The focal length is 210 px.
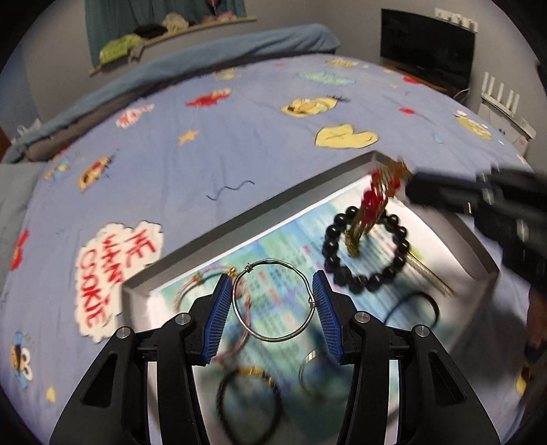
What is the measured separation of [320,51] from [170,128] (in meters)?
0.906

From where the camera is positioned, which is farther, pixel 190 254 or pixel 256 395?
pixel 190 254

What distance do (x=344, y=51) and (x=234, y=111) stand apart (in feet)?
6.028

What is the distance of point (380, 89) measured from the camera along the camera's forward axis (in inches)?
16.76

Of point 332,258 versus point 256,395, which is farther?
point 332,258

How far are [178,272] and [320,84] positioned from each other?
54.9cm

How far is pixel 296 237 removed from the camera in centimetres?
19.2

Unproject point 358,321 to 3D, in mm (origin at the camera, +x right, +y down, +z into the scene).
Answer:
(34, 38, 73)

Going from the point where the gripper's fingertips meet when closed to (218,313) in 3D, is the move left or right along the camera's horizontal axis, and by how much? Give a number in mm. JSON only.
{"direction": "left", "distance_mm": 25}

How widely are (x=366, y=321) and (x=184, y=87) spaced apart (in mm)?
854

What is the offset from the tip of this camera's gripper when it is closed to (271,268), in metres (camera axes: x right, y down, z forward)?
(-0.002, 0.001, 0.047)

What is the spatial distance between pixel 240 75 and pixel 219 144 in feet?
1.596

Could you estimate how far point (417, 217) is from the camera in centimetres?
18.6

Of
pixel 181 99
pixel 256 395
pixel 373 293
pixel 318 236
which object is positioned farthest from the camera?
pixel 181 99

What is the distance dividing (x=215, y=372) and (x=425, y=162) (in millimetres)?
351

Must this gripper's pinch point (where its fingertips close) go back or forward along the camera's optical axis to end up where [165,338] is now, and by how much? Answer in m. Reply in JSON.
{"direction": "back", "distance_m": 0.066}

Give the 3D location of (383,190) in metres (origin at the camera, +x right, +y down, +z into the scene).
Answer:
(0.068, -0.022, 0.117)

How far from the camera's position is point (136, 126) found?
17.19 inches

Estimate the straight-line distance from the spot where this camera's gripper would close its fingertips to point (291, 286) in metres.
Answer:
0.042

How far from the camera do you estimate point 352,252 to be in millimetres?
173

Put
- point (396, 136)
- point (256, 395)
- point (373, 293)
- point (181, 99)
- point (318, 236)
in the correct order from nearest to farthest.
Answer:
point (256, 395) → point (373, 293) → point (318, 236) → point (396, 136) → point (181, 99)

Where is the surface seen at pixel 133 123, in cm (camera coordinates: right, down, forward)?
(-40.4, -29.9, 45.6)

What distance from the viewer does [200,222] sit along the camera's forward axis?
0.216 m

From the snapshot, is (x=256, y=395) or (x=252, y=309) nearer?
(x=256, y=395)

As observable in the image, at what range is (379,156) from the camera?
0.202 m

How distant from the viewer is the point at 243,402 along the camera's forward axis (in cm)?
11.4

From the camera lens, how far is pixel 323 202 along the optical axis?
0.686 ft
